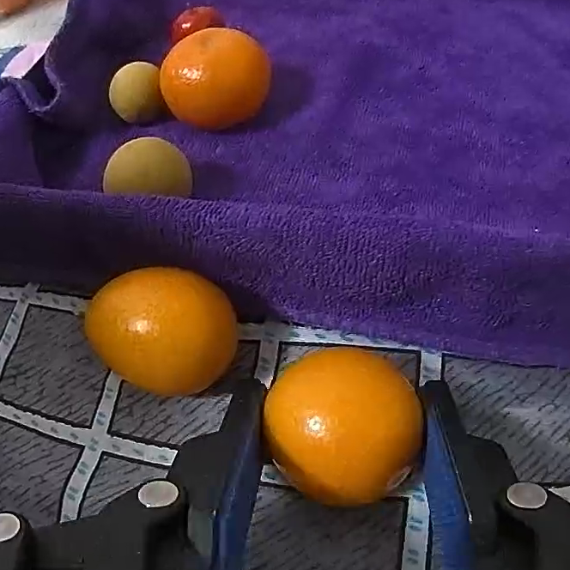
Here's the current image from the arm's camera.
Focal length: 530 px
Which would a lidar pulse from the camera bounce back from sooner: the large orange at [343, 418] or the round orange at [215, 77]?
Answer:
the large orange
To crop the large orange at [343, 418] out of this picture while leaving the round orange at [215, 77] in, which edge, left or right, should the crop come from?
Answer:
right
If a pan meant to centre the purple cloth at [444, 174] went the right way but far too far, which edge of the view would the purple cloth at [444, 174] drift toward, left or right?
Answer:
left
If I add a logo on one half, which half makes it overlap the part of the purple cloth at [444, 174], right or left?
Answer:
right
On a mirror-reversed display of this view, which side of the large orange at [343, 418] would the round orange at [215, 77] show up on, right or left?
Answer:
right
